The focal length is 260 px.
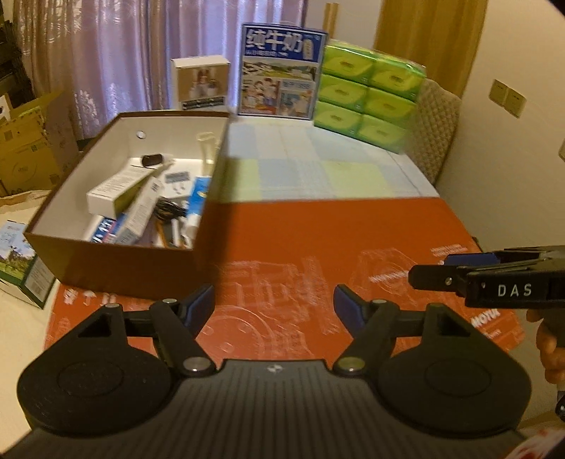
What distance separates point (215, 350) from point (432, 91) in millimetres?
1034

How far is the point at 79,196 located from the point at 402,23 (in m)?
1.008

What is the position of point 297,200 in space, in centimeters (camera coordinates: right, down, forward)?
(4.2, -4.6, 49.5)

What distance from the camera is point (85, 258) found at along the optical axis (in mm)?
251

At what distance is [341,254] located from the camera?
0.413 metres

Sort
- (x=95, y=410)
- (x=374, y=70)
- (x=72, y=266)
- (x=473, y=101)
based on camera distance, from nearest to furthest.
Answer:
(x=95, y=410) < (x=72, y=266) < (x=374, y=70) < (x=473, y=101)

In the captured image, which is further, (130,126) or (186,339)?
(130,126)

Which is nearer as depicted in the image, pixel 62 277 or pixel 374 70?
pixel 62 277

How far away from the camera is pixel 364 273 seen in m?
0.391

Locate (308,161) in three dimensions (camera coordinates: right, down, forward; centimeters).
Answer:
(7.7, -14.5, 59.3)

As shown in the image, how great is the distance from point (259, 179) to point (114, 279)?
33.5 centimetres

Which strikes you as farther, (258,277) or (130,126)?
(130,126)

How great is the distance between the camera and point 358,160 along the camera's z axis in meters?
0.625

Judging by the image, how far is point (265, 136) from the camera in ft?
2.152

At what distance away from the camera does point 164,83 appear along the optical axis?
1283mm

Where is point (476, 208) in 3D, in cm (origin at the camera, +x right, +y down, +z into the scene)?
(84.1, -6.7, 86.0)

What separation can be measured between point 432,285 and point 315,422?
0.159 m

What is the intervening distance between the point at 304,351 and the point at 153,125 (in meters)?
0.501

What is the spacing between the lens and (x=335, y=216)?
0.473 metres

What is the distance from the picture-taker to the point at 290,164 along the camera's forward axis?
1.891 ft

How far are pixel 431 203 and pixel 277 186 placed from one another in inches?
14.34

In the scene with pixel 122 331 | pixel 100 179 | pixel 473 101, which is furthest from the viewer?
pixel 473 101

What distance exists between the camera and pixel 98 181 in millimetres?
413
